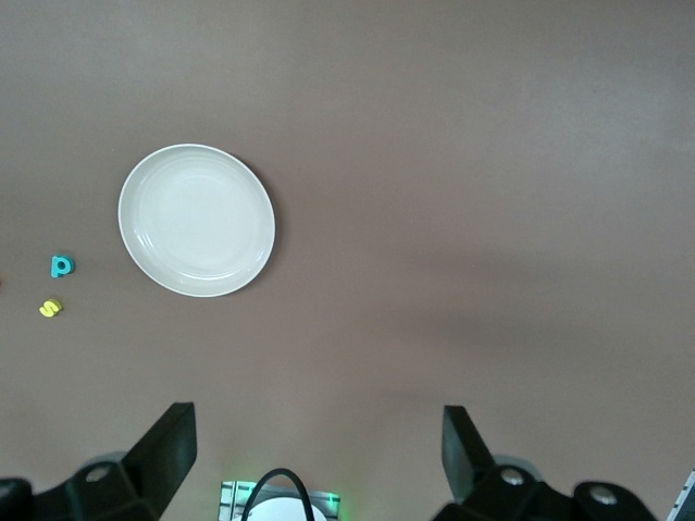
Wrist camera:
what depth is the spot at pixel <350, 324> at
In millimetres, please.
608 mm.
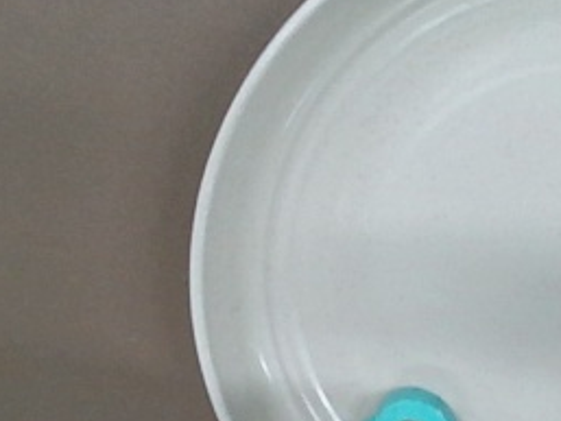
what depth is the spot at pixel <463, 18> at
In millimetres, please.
211 mm.
